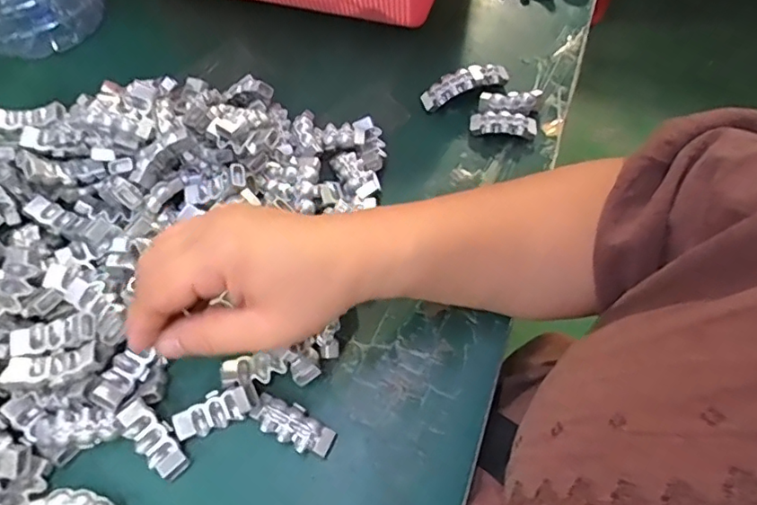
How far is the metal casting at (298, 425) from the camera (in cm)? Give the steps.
Endpoints: (256, 405), (331, 448)
Physical size: about 4.8 cm
Apparent size = sqrt((331 - 256)^2 + (448 - 405)^2) = 86 px
Focal length: about 550 px
Distance = focal length * physical size / apparent size = 550 * 4.8 / 86 = 30.7 cm
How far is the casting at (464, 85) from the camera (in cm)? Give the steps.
Endpoints: (420, 99), (505, 68)
Physical size: about 7.0 cm
Apparent size = sqrt((505 - 420)^2 + (99 - 68)^2) = 90 px
Distance = focal length * physical size / apparent size = 550 * 7.0 / 90 = 42.8 cm
